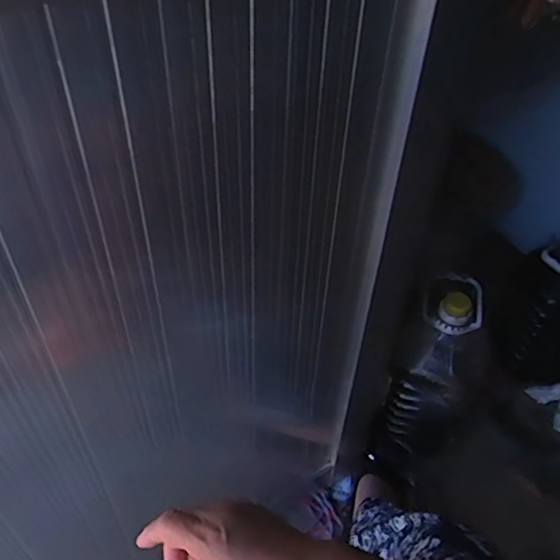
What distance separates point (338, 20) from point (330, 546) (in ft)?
1.221

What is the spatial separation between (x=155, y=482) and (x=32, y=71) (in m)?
0.601

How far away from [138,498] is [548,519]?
0.653 m

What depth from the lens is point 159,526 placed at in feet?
1.395

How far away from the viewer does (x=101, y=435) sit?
2.766ft

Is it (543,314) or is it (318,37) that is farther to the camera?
(543,314)

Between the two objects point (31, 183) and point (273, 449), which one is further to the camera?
point (273, 449)

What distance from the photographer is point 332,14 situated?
1.220ft

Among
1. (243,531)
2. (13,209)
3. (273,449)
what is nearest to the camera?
(243,531)

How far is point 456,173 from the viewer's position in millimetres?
1077

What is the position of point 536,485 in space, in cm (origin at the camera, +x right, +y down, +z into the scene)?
(42.1, 33.8, 93.7)

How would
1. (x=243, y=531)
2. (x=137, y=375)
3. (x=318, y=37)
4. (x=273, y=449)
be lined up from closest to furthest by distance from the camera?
(x=318, y=37)
(x=243, y=531)
(x=137, y=375)
(x=273, y=449)

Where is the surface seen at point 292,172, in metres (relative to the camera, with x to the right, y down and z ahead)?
(0.010, -0.084, 0.443)

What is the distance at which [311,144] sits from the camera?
43.6cm

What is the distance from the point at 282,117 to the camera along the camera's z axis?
0.404m

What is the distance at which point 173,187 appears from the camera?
0.605 metres

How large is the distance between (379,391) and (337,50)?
0.621 metres

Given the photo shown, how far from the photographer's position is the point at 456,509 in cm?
94.8

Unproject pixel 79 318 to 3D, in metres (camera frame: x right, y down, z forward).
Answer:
(-0.275, 0.052, 0.779)

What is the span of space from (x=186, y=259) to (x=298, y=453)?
385 mm

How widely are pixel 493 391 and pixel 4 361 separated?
80.2cm

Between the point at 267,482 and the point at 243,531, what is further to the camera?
the point at 267,482

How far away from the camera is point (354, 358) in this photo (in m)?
0.701
